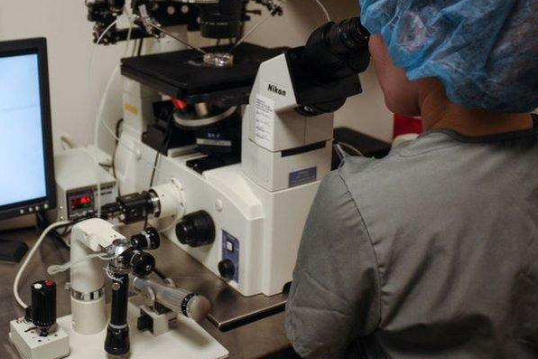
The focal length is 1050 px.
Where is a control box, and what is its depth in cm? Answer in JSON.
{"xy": [82, 183], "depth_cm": 167.5}
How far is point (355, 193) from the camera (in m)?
1.222
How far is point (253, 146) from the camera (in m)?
1.495
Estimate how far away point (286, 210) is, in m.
1.483
